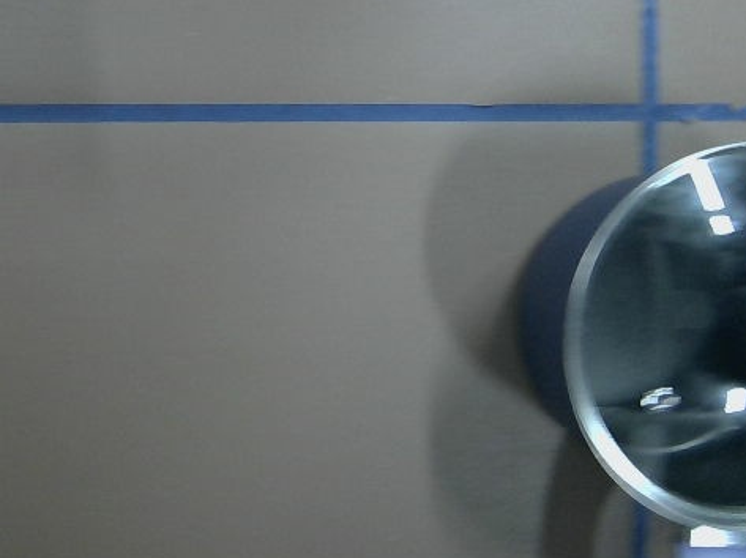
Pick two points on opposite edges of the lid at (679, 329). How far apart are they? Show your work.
Physical size ≈ 16.3 cm
Edge pixels: (679, 161), (679, 520)
Apparent size = 520 - 161 = 359 px
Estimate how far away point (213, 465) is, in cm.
40.3
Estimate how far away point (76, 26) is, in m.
0.398
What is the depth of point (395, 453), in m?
0.408
